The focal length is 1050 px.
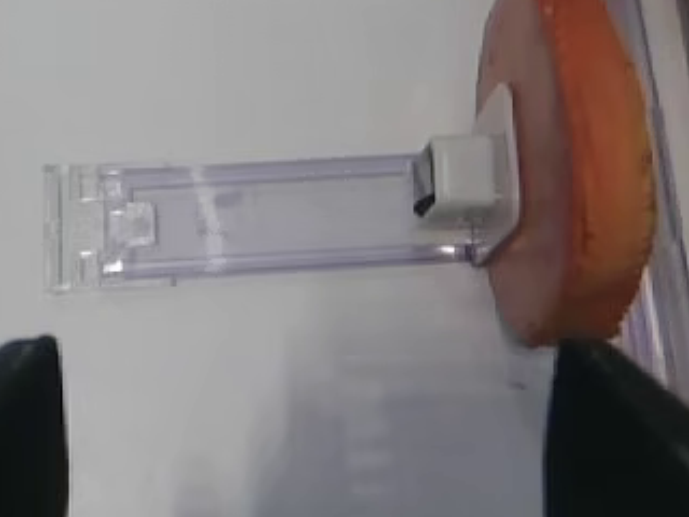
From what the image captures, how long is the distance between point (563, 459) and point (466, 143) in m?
0.17

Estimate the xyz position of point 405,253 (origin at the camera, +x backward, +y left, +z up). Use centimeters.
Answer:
(-31.5, -1.8, 0.2)

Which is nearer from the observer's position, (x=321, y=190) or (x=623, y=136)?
(x=623, y=136)

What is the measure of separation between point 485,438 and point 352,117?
0.333ft

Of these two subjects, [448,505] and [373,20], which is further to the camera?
[373,20]

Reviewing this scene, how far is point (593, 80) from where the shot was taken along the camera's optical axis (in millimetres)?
226

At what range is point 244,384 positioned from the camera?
12.05 inches

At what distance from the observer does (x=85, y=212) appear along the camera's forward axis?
311 mm

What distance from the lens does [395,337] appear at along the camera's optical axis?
1.022 feet

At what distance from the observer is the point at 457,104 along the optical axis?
32.6 centimetres

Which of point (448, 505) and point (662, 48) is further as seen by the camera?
point (662, 48)

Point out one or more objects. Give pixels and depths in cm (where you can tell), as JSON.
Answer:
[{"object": "clear holder rack", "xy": [257, 218]}, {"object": "bun halves", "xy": [575, 154], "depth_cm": 22.5}]

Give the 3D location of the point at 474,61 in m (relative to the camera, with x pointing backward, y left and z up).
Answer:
(-0.329, -0.041, 0.062)

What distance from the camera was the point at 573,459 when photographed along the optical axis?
11.2 cm

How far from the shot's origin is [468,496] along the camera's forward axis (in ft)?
1.00

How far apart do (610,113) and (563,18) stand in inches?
1.02

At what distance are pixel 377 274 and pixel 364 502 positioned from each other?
0.06 meters

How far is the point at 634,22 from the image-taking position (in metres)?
0.33
